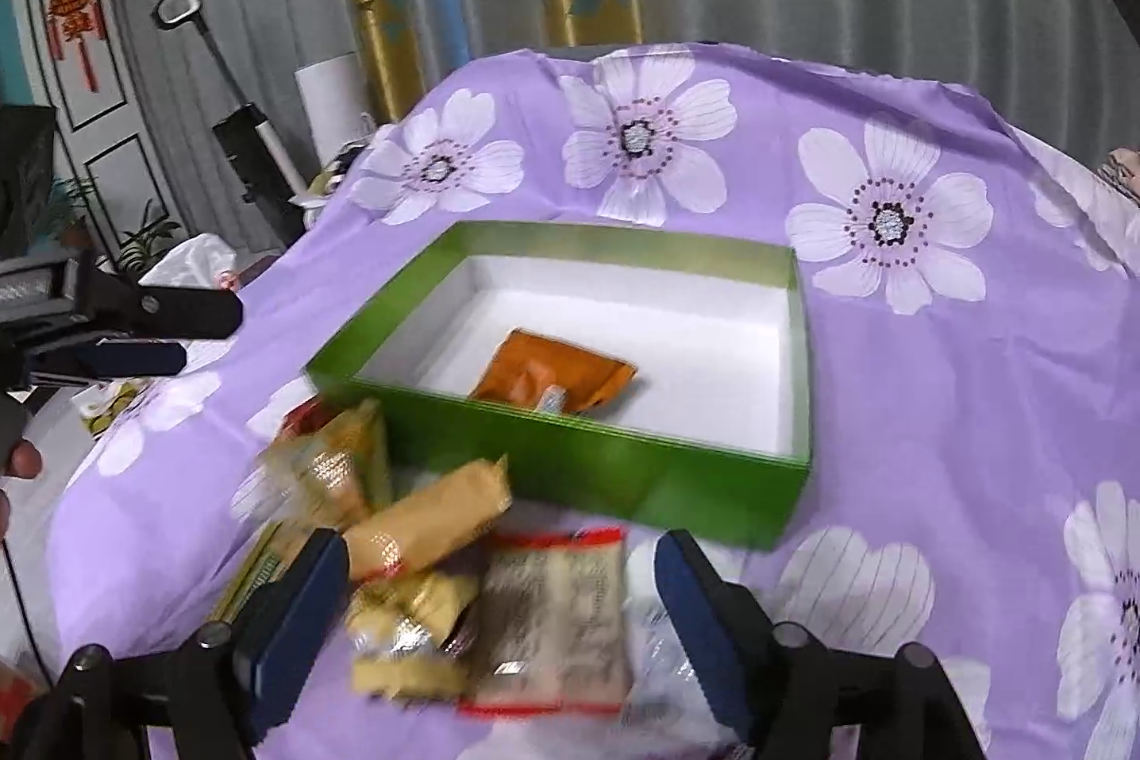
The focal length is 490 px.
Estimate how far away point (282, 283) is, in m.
0.506
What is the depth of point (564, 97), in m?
0.478
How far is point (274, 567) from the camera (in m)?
0.220
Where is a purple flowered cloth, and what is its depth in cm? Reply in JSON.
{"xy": [652, 138], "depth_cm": 46.7}
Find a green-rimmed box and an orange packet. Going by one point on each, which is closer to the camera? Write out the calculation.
Green-rimmed box: pixel (432, 328), depth ≈ 37.3 cm
Orange packet: pixel (533, 372), depth ≈ 27.4 cm
Compare the depths: 27.4 < 37.3
Closer to the camera: orange packet
